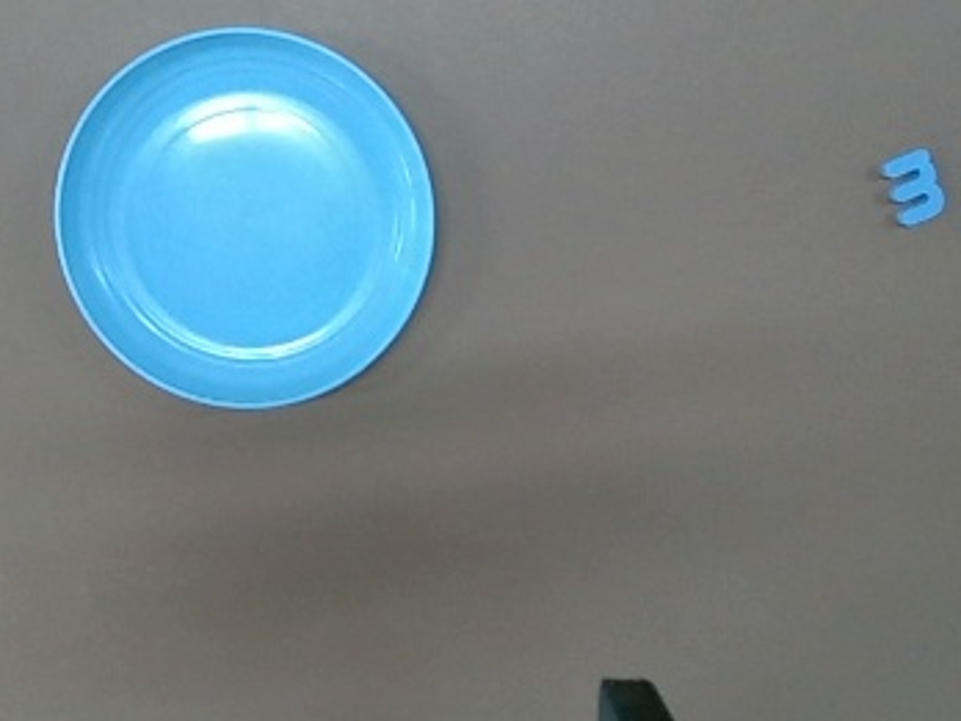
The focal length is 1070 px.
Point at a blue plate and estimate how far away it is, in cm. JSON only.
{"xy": [244, 216], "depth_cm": 57.2}
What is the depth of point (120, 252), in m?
0.57
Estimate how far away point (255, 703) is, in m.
0.62
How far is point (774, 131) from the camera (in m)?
0.56
